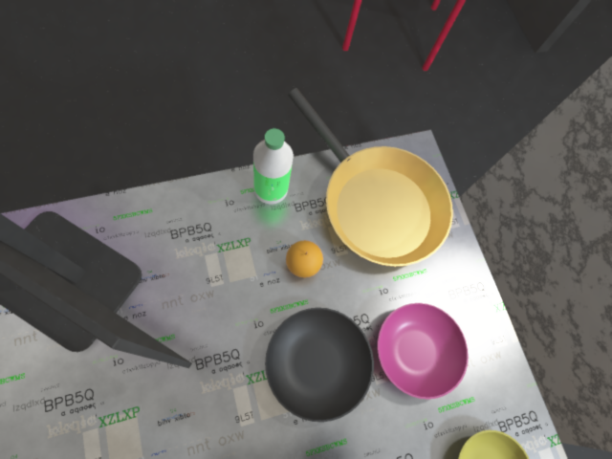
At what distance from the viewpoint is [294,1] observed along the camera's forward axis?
206.8 cm

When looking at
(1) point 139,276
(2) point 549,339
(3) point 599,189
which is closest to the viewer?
(1) point 139,276

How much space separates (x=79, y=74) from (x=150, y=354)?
1808 millimetres

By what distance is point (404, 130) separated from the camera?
189.0 centimetres

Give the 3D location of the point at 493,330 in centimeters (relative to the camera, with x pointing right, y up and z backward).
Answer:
(34.2, -18.4, -79.5)

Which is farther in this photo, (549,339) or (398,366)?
(549,339)

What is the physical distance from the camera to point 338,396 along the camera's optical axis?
2.358 feet

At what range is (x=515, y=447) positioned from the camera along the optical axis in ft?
2.320

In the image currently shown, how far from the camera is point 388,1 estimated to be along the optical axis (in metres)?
2.133

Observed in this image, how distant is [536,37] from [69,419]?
2368 mm

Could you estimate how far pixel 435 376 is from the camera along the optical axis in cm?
74.8

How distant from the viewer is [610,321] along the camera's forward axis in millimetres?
1012

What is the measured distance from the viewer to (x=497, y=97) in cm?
200.7

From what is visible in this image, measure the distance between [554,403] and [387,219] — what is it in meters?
0.881

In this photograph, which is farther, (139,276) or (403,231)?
(403,231)

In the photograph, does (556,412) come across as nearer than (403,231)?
No

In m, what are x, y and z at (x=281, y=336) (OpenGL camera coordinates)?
(-0.041, -0.179, -0.731)

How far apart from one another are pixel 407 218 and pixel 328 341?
0.931 feet

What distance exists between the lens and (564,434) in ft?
4.120

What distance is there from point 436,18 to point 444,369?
191.5cm

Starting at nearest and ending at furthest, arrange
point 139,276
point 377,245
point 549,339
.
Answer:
point 139,276 → point 377,245 → point 549,339

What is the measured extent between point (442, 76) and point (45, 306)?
6.131 ft

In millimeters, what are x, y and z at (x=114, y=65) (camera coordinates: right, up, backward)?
(-809, 692, -1843)
